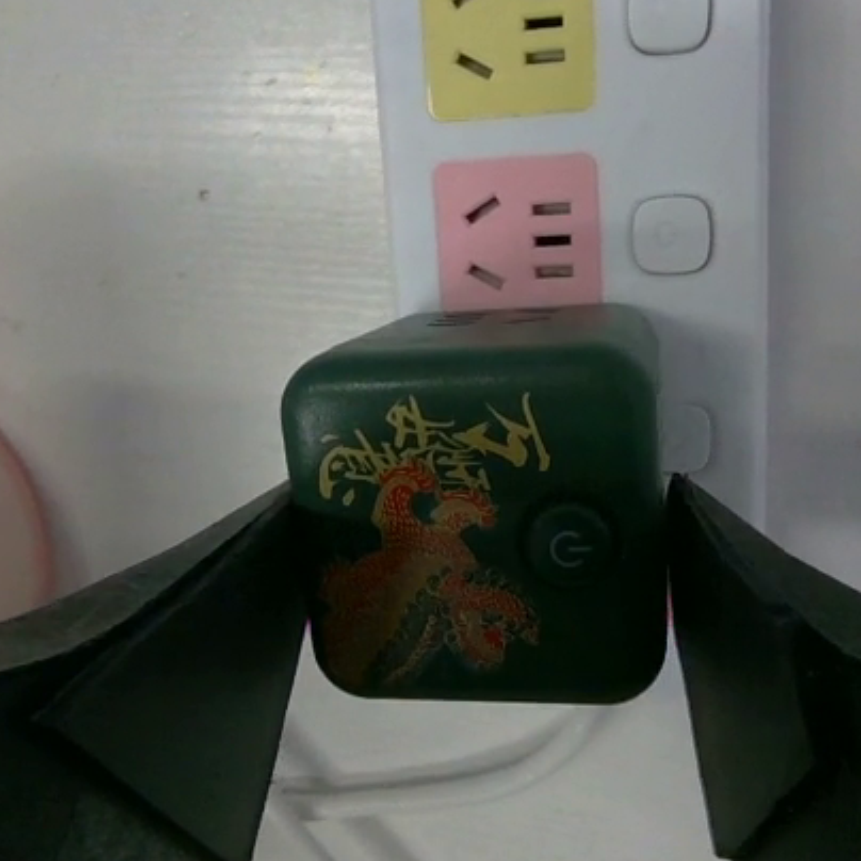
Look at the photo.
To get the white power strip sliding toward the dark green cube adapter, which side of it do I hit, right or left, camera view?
right
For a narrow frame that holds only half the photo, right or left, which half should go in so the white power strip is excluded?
left
